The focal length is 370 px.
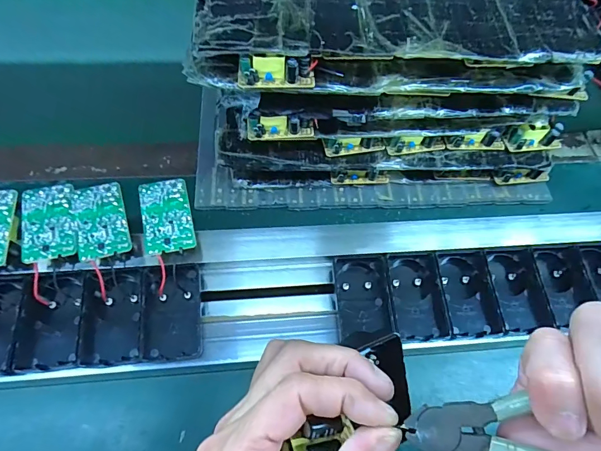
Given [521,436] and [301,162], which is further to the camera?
[301,162]

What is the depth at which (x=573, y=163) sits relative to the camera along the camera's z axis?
0.459m

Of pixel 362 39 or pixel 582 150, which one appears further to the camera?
pixel 582 150

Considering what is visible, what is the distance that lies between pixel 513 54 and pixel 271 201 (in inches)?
10.04

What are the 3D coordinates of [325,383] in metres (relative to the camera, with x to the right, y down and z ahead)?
(0.012, 0.075, 0.178)

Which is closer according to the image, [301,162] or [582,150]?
[301,162]

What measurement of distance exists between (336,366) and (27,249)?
24.6 centimetres

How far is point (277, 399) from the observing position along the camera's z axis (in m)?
0.173

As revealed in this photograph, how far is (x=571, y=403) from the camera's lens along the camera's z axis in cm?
13.7

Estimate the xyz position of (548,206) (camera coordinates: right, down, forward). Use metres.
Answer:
(0.279, -0.021, 0.422)

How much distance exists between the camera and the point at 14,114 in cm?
74.1

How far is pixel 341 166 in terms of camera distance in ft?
1.276

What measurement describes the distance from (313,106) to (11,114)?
2.348 ft

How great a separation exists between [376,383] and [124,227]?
22.4 centimetres

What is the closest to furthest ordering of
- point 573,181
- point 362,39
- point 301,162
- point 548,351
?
point 548,351, point 362,39, point 301,162, point 573,181

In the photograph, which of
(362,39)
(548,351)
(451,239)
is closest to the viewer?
(548,351)

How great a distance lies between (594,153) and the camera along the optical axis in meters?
0.468

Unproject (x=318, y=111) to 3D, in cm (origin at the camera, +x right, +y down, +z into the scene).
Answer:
(1.7, -10.5, 34.5)

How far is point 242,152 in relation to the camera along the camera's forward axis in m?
0.389

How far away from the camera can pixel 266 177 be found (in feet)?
1.331

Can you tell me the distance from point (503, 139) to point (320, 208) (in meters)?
0.210

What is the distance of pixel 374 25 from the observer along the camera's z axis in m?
0.310

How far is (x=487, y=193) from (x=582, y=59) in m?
0.151
